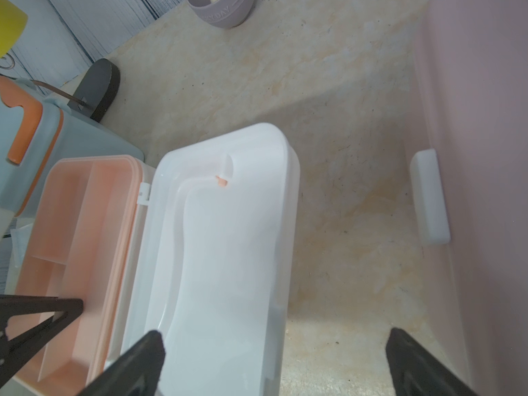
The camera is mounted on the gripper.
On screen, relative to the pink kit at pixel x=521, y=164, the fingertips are lower.
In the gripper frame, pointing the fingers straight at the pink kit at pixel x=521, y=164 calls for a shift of 8.7 centimeters to the right and 6.2 centimeters up.
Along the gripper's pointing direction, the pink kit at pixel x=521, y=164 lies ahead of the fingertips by 1.7 centimeters.
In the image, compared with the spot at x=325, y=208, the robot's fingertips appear lower.
